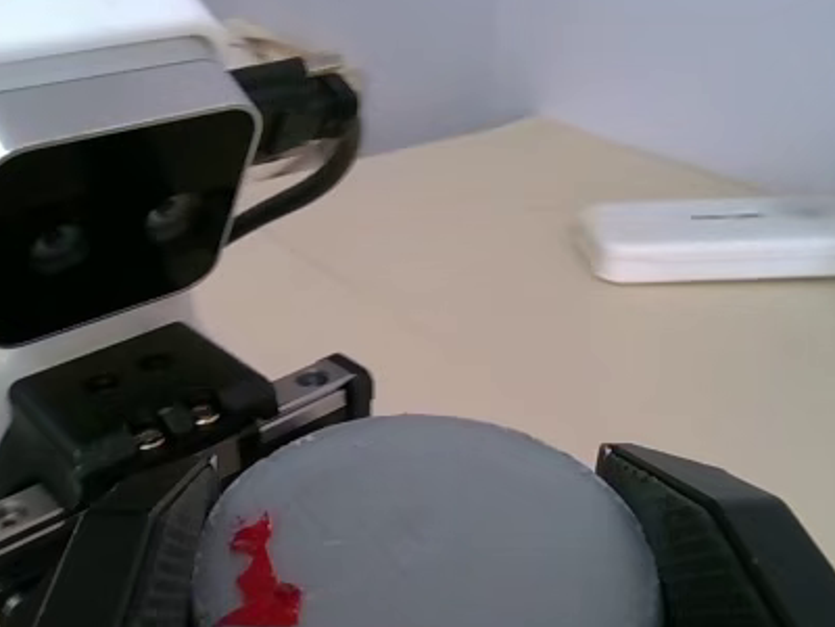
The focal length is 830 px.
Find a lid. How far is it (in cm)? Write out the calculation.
Position in the image: (433, 605)
Opposite edges: (197, 611), (660, 611)
Span in pixels = 660 − 197 = 463 px
Actual span ≈ 4.4 cm
Distance from the camera = focal length × actual span / span in pixels = 830 × 4.4 / 463 = 7.9 cm
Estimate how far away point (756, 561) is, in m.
0.068
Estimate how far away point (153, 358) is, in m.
0.147
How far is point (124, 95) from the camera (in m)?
0.108
